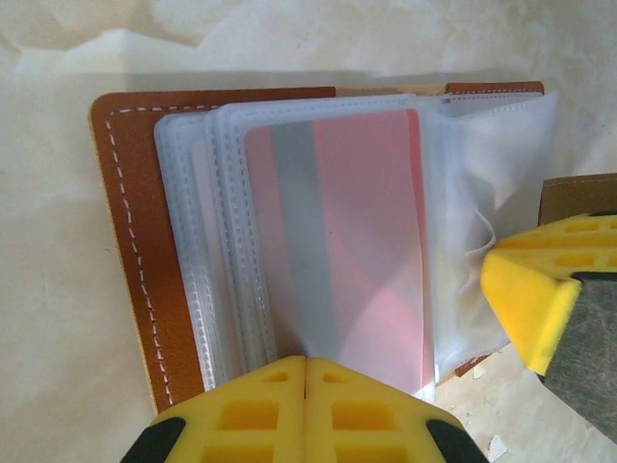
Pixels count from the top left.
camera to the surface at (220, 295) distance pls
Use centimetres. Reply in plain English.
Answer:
It's 9 cm away.
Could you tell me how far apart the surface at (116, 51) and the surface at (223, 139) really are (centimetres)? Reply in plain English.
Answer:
The distance is about 3 cm.
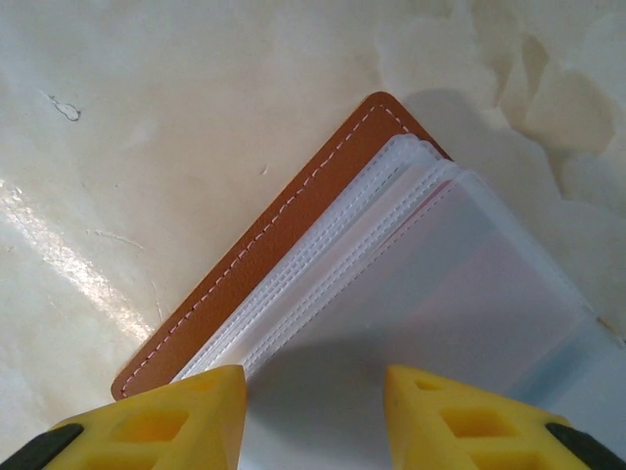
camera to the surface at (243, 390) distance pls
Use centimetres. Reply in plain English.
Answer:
It's 9 cm away.
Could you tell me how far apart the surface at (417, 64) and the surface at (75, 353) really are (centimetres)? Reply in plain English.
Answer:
The distance is about 12 cm.
